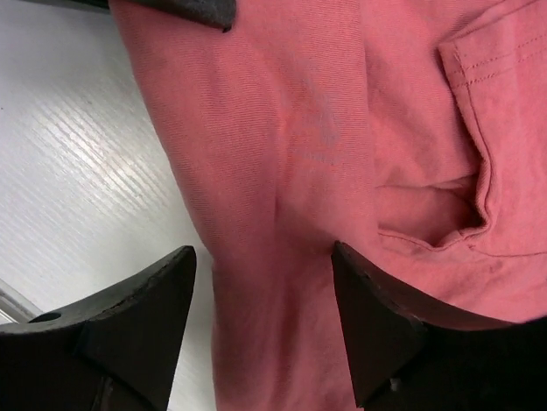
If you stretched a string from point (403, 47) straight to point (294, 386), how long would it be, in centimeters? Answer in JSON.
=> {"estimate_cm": 15.3}
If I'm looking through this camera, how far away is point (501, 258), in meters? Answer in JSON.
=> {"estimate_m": 0.169}
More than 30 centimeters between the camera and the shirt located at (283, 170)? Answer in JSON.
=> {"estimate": false}
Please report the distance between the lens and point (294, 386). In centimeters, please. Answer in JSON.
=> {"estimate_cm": 15.2}
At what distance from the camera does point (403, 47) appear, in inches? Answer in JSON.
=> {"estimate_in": 5.6}
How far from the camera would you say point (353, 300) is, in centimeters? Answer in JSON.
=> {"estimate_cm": 11.5}
